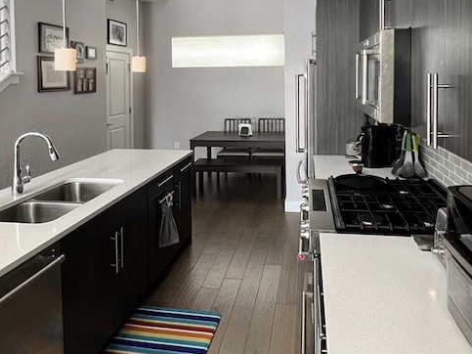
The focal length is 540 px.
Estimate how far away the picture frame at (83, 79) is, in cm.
591.0
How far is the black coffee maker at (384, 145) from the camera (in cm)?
360.7
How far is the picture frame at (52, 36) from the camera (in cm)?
509.4
